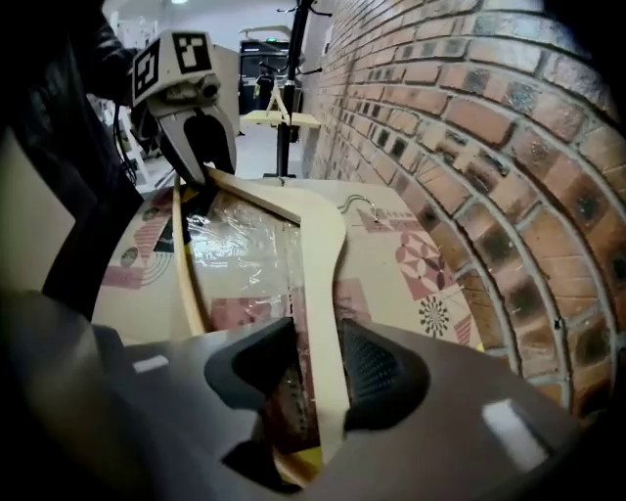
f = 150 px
> What distance is the hook at (366, 200) from the camera at (m)? Answer in a sentence.
Along the camera's viewing axis, the hook at (366, 200) is 0.196 m out.
> Give me the range from the camera to point (355, 172). Use m. Answer in a sentence.
Point (355, 172) appears at a camera distance of 0.482 m.
> From the camera, how far is point (298, 361) (m)? Answer in a sentence.
The distance between the lens and point (298, 361) is 0.100 m.
> What's the camera's distance to point (395, 299) (m)? Answer in a sentence.
Point (395, 299) is at a depth of 0.117 m.
> From where this photo was taken, how far away is point (425, 242) (m)? Answer in a sentence.
The camera depth at point (425, 242) is 0.170 m.
> What depth would a depth sensor at the camera report for point (220, 288) (m)? Answer in a sentence.
From the viewpoint of this photo, point (220, 288) is 0.097 m away.
> Depth to point (272, 275), please. Use m. Answer in a sentence.
Along the camera's viewing axis, point (272, 275) is 0.110 m out.
> From where this photo was taken, how far away is point (201, 305) (m)? Answer in a sentence.
The z-distance from the camera to point (201, 305) is 0.089 m.
